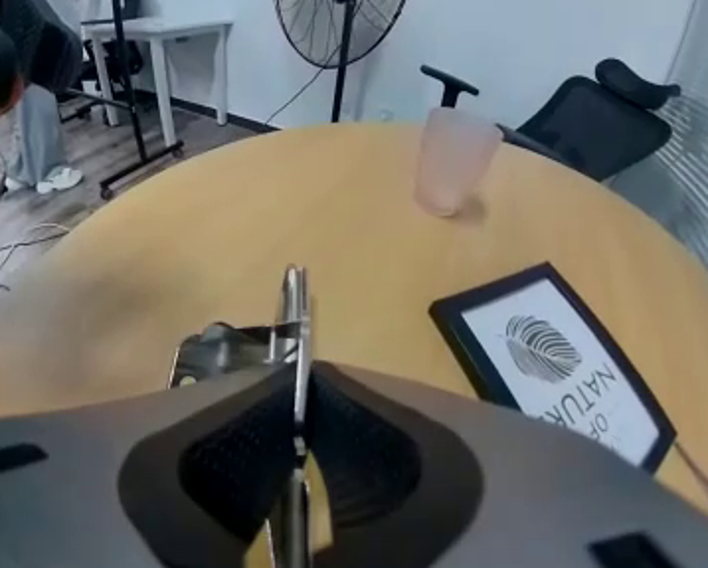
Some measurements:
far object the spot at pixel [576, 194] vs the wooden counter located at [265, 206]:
The spot at pixel [576, 194]
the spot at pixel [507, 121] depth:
1188 mm
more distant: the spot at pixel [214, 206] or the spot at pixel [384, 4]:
The spot at pixel [384, 4]
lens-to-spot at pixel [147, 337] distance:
179 mm
